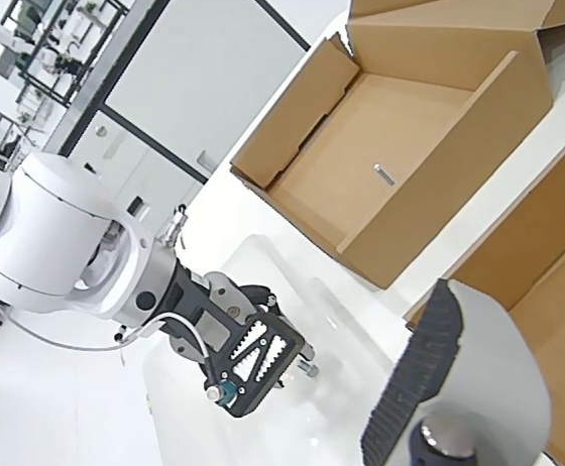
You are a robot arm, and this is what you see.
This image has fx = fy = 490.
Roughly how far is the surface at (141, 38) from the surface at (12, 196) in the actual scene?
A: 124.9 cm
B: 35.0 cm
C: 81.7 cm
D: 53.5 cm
C: 81.7 cm
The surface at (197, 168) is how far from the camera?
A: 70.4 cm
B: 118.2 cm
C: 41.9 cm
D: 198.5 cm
B: 118.2 cm
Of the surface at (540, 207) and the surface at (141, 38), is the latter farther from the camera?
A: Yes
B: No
A: Yes
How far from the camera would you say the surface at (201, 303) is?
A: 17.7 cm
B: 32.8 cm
B: 32.8 cm
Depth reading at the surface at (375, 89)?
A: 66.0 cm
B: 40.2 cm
A: 66.0 cm
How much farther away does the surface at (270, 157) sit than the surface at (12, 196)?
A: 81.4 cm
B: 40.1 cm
B: 40.1 cm
